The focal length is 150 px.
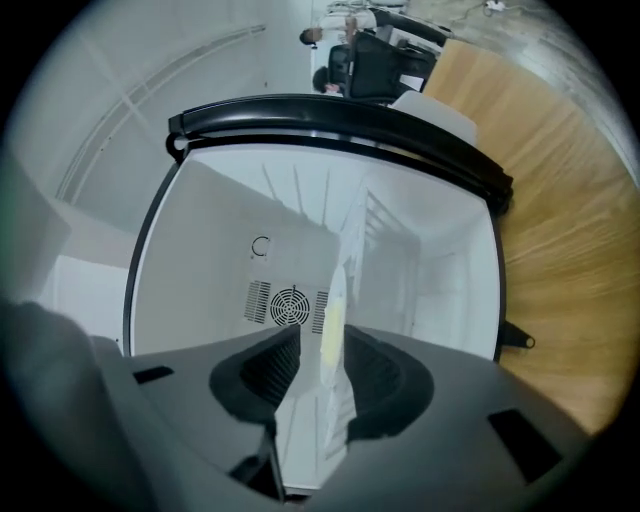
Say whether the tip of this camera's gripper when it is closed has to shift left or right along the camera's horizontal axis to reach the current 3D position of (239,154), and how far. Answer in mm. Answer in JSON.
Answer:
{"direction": "left", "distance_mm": 85}

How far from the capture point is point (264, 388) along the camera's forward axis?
6.0 centimetres

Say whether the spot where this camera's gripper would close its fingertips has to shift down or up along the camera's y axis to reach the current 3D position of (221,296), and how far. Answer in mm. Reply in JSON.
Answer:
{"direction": "down", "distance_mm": 27}

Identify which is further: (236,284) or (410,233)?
(236,284)

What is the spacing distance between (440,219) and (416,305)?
0.568 ft

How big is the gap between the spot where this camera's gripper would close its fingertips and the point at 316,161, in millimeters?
158

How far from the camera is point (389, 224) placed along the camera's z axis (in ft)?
0.785

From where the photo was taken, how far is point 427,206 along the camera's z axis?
0.573ft

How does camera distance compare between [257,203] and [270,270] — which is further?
[270,270]

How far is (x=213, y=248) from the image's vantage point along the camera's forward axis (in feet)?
0.723

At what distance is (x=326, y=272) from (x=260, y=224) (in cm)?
17.9

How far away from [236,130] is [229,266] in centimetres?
23.1

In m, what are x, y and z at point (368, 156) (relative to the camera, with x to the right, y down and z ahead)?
(0.051, -0.102, 0.137)

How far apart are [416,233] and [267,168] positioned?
25.9 centimetres

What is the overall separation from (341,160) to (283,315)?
0.909ft

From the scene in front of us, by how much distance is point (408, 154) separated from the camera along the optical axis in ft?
0.439

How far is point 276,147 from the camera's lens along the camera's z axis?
13.7cm

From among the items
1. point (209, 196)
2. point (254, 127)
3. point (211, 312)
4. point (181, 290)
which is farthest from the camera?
point (211, 312)

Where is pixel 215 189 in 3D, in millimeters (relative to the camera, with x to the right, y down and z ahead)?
(-155, -97, 189)

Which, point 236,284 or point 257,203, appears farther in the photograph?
point 236,284

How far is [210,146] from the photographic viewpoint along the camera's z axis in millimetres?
139

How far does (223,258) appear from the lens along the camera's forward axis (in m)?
0.250

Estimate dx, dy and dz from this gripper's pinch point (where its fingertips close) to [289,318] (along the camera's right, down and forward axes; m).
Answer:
(-0.052, 0.074, 0.174)

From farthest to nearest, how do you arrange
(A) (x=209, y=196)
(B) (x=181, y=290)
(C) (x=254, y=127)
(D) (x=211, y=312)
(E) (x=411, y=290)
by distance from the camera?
(E) (x=411, y=290) → (D) (x=211, y=312) → (A) (x=209, y=196) → (B) (x=181, y=290) → (C) (x=254, y=127)

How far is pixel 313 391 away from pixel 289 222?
0.368 metres

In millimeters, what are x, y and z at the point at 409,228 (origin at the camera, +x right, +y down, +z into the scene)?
(154, -44, 235)

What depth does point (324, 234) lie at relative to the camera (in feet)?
1.052
